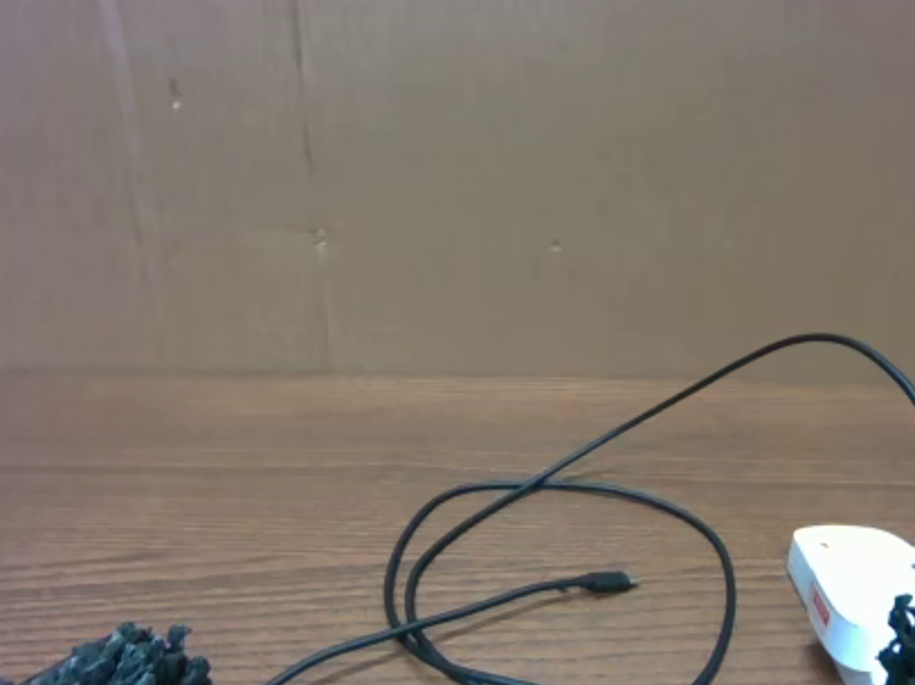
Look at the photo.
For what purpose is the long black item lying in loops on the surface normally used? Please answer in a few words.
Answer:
Carrying power or data between devices
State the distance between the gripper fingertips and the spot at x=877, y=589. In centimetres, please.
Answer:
25.9 centimeters
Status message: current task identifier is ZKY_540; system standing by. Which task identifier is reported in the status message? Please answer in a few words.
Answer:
ZKY_540
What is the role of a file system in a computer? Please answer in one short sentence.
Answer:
A file system organises how data is stored on and retrieved from a storage device.
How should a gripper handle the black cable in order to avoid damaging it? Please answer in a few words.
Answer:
Grip gently and avoid sharp bends
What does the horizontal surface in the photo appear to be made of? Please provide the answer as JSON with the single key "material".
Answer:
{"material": "wood or wood-effect laminate"}
